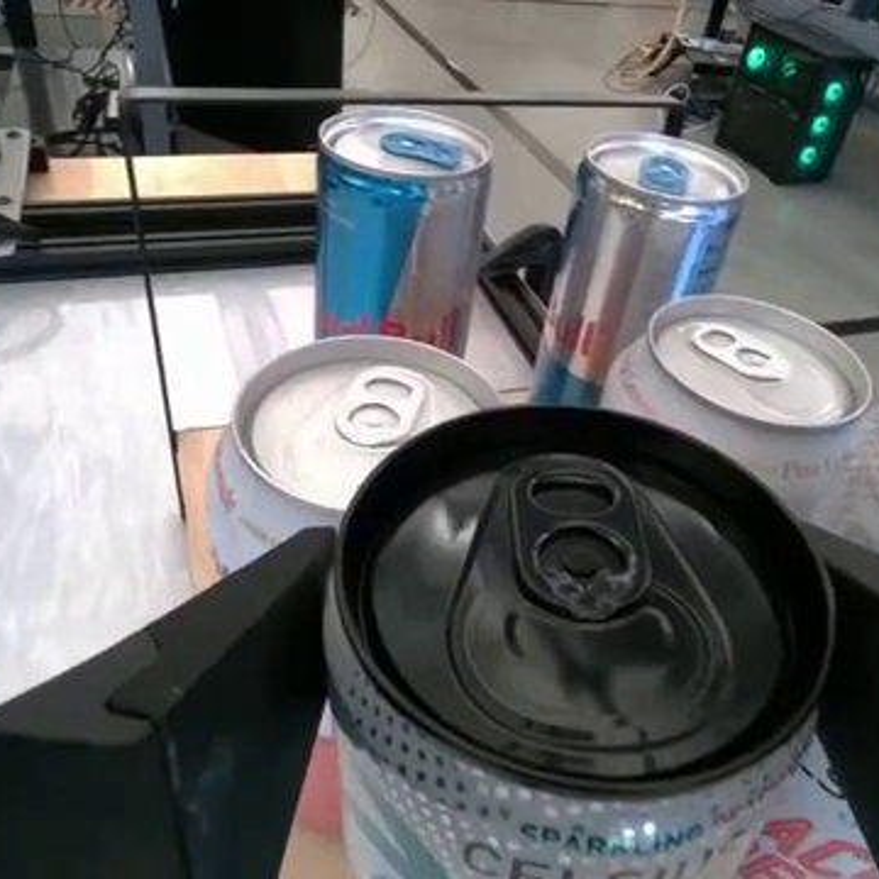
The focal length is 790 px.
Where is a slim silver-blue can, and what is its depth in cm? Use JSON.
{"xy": [645, 245], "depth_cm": 23.7}
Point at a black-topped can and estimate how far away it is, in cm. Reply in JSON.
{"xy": [579, 582], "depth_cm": 9.0}
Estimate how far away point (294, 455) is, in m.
0.147
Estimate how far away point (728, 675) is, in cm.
8.5
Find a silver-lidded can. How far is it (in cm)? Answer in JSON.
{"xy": [335, 421], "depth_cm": 15.4}
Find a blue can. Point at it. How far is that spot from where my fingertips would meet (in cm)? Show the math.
Where the fingertips would meet: pixel (551, 573), depth ≈ 10.9 cm
Blue can: pixel (404, 225), depth ≈ 22.5 cm
Ahead = object depth - fingertip depth = 22.5 - 10.9 = 11.6 cm
Right of the fingertips ≈ -3.0 cm
Down from the fingertips ≈ -7.9 cm
Distance = sqrt(ahead^2 + right^2 + down^2) = sqrt(11.6^2 + (-3.0)^2 + (-7.9)^2) = 14.4 cm
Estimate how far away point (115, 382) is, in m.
0.411
